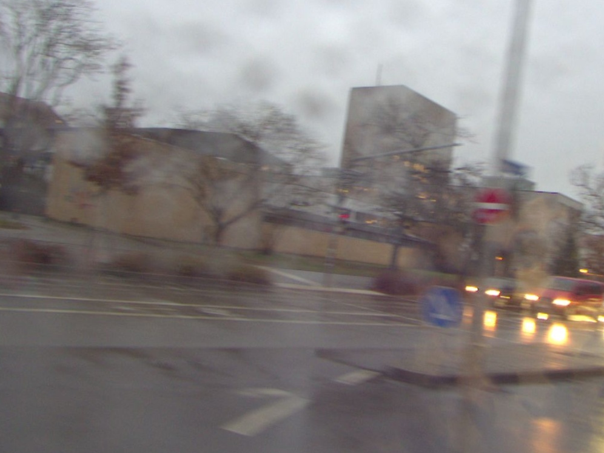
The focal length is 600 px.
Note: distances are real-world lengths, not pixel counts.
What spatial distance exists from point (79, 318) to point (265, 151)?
2074cm

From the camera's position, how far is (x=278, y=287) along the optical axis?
885 inches

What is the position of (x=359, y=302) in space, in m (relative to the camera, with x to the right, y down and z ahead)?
(0.86, 1.09, 8.76)

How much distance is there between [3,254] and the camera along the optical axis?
60.5 ft

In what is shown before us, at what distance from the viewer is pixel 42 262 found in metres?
18.4

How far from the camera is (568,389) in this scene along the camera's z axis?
8485mm

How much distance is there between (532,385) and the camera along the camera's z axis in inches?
324

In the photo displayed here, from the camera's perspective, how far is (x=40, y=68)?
4683cm

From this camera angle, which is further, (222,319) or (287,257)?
(287,257)

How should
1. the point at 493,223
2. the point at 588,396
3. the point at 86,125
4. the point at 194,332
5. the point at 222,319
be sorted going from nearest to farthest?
the point at 588,396
the point at 493,223
the point at 194,332
the point at 222,319
the point at 86,125

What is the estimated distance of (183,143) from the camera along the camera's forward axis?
31.6 metres

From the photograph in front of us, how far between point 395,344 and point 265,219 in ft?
102

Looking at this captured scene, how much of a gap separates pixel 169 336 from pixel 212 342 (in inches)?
25.5

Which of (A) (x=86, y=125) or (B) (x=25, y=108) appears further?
(B) (x=25, y=108)

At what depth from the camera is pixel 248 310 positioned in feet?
46.2

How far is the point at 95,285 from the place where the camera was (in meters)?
19.7

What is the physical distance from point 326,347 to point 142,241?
24.8 meters

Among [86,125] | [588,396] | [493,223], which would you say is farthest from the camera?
[86,125]

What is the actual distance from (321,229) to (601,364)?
4011 cm

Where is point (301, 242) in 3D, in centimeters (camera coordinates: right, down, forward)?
(8, 126, 4882)

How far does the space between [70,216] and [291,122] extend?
18691 mm

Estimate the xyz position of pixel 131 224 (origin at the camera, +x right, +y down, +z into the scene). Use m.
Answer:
(-10.15, -0.05, 37.96)

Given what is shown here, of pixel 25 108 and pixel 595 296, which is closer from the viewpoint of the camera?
pixel 595 296
